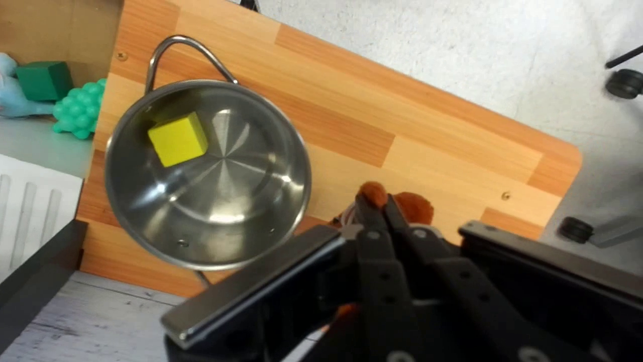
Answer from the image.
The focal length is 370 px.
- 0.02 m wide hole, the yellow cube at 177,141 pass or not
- nope
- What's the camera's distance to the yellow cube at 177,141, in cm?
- Maybe 26.5 cm.
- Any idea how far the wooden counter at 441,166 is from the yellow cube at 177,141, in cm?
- 21.5 cm or so.
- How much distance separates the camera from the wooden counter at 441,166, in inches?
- I'd say 12.5 in.
